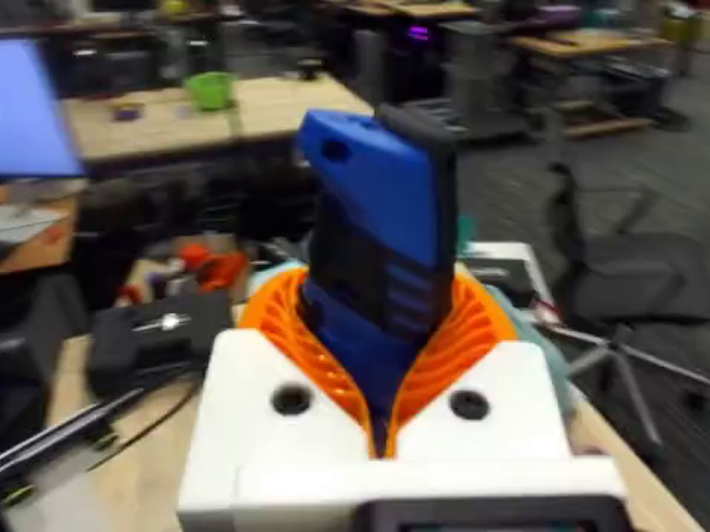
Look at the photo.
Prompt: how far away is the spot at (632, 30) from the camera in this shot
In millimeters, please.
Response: That's 4782 millimeters.

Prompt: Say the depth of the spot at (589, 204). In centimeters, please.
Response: It's roughly 345 centimeters from the lens.

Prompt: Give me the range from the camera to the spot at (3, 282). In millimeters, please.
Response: The depth is 1283 millimeters.

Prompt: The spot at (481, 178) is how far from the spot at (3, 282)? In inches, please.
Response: Approximately 128 inches.

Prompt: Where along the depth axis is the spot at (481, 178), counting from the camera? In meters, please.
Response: Somewhere near 3.93 meters.

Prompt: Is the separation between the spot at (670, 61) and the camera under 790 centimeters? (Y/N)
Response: Y

